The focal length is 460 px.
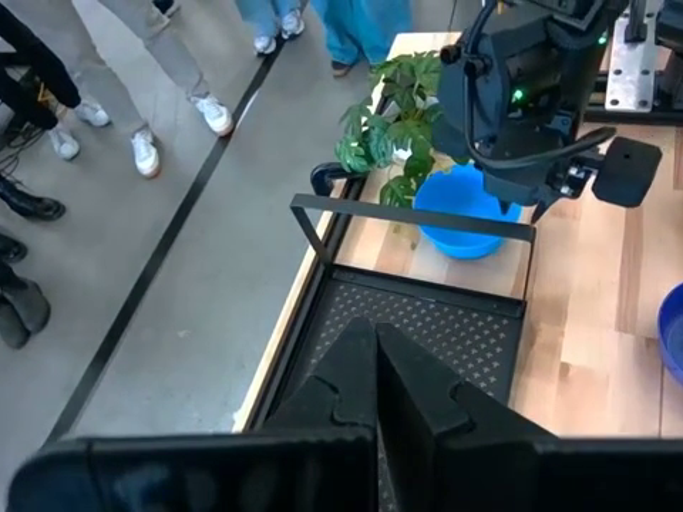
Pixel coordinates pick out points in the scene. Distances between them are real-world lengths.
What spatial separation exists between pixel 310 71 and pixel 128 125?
0.87 m

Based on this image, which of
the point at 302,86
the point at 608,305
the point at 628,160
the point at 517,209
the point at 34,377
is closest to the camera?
the point at 628,160

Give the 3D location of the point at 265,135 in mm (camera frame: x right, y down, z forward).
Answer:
(-338, -532, 2043)

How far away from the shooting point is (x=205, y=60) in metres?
2.48

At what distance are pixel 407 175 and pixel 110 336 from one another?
1.54 m

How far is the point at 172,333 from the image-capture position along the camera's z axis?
163.0 cm

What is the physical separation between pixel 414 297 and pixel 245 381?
106.7 cm

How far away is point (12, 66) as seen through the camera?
2.33 metres

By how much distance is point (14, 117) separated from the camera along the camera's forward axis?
2541 millimetres

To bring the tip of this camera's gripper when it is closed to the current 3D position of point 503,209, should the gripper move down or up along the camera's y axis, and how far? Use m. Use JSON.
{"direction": "up", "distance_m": 0.068}

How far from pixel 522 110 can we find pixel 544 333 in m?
0.24

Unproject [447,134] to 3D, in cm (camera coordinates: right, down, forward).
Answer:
(9.9, -11.4, 43.3)

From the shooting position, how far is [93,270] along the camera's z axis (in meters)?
1.90

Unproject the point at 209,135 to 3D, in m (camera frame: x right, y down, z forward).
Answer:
(-0.615, -0.560, 2.144)

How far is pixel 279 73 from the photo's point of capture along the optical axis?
2.24 meters

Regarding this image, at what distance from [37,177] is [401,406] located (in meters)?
2.81

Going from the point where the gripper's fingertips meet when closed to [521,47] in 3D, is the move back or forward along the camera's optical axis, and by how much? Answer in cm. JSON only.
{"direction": "forward", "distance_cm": 19.1}

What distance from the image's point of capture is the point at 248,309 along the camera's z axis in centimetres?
159.7

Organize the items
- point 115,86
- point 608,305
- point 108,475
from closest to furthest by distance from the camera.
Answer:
point 108,475 < point 608,305 < point 115,86

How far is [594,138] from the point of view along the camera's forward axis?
0.36 m

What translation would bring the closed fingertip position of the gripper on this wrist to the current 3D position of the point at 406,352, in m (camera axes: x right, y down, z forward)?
(0.003, -0.002, -0.023)

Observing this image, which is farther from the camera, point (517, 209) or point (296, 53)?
point (296, 53)

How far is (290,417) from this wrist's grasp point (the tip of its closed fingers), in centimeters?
5.0

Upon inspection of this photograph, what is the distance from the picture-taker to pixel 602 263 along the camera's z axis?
494 mm

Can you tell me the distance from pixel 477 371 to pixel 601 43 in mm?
309

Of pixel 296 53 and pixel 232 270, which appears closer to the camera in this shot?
pixel 232 270

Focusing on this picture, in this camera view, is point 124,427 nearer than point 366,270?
No
